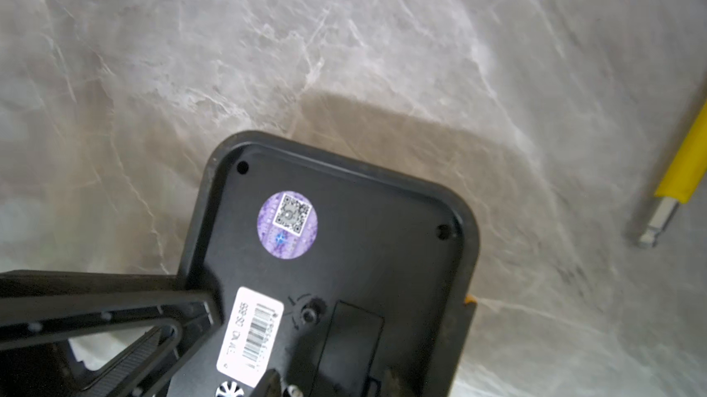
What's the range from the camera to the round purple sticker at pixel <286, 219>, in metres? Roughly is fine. 0.11 m, roughly.
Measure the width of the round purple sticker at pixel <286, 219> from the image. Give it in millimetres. It measures about 24 mm.
